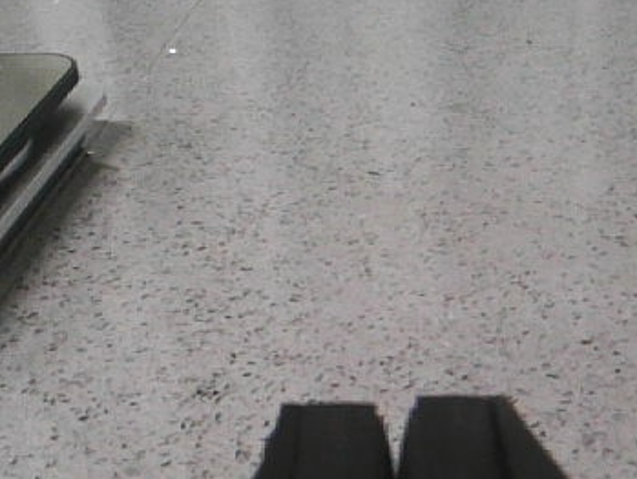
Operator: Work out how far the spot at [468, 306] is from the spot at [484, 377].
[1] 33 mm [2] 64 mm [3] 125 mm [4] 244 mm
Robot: 1
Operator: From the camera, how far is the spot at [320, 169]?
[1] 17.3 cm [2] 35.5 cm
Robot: 2
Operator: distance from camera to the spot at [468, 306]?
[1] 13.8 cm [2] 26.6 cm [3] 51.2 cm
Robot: 2
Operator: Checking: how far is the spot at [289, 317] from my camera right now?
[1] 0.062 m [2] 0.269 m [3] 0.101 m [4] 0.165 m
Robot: 2
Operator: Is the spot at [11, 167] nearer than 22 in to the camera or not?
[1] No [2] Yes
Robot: 2
